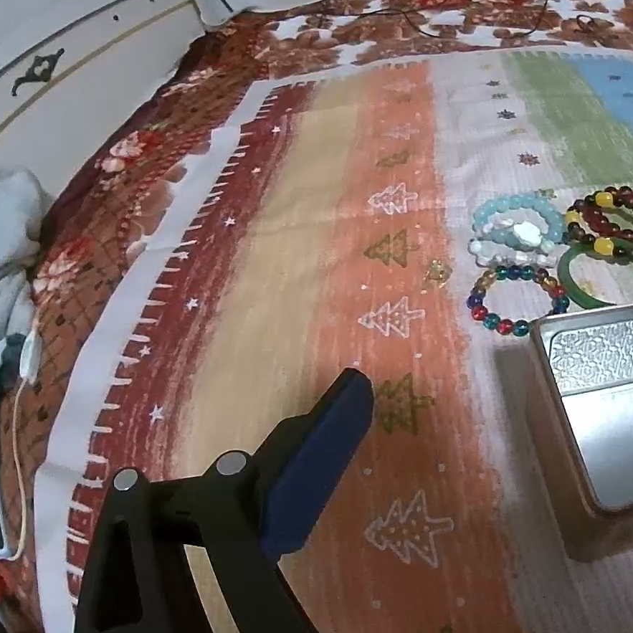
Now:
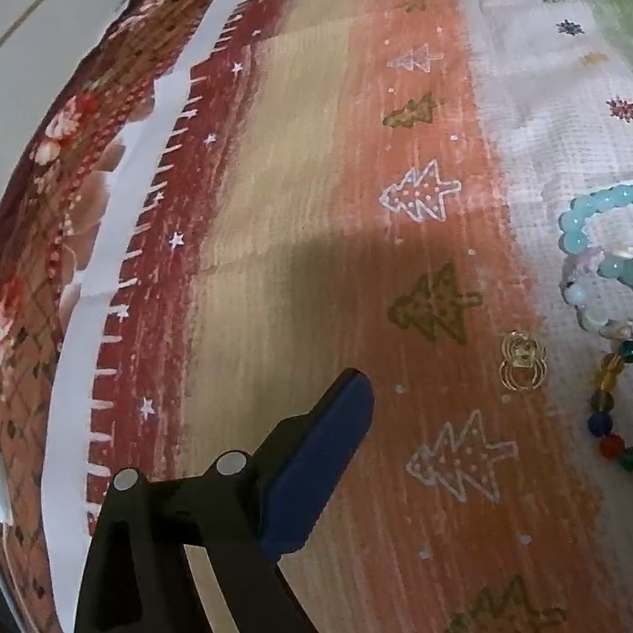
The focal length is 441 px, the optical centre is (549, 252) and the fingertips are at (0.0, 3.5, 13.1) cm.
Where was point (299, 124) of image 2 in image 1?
[321, 164]
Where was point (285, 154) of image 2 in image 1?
[310, 179]
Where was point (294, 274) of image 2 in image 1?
[311, 236]
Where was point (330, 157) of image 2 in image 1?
[340, 181]
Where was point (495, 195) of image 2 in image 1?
[437, 201]
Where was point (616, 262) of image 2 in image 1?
[503, 230]
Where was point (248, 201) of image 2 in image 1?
[284, 202]
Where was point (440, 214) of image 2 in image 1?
[403, 210]
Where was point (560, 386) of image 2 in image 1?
[456, 286]
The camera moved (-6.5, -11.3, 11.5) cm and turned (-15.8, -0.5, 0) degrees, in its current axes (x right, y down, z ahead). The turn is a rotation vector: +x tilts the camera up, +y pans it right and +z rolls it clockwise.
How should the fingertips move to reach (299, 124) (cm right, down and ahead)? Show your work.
Same point in image 1: (321, 164)
Lens distortion: large, but it mostly cancels out here
Corrected for the turn = (321, 164) rotated by (15.8, 0.5, 0) degrees = (303, 27)
Disparity in y = 27 − 124 = -97 px
Pixels from centre = 27 − 252 = -225 px
Depth = (focal length × move down − pixels from centre × move ahead) / disparity = (441 × (-11.3) − (-225) × 11.5) / (-97) = (-4983.3 − (-2587.5)) / (-97) = -2395.8 / (-97) = 24.7 cm
Right of the camera ≈ -16.5 cm
Down from the camera ≈ -8.3 cm
Offset = (right, down, depth) − fingertips = (-16.5, -8.3, 24.7) − (0.0, 3.5, 13.1) = (-16.5, -11.8, 11.6) cm
If I closed now, would that point be between the fingertips? no
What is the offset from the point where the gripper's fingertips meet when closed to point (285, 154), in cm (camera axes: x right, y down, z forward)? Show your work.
Same point in image 1: (310, 179)
Lens distortion: large, but it mostly cancels out here
Corrected for the turn = (310, 179) rotated by (15.8, 0.5, 0) degrees = (294, 45)
Disparity in y = 45 − 154 = -109 px
Pixels from centre = 45 − 252 = -207 px
Depth = (focal length × move down − pixels from centre × move ahead) / disparity = (441 × (-11.3) − (-207) × 11.5) / (-109) = (-4983.3 − (-2380.5)) / (-109) = -2602.8 / (-109) = 23.9 cm
Right of the camera ≈ -16.8 cm
Down from the camera ≈ -6.2 cm
Offset = (right, down, depth) − fingertips = (-16.8, -6.2, 23.9) − (0.0, 3.5, 13.1) = (-16.8, -9.7, 10.8) cm
If I closed now, would that point be between the fingertips? no
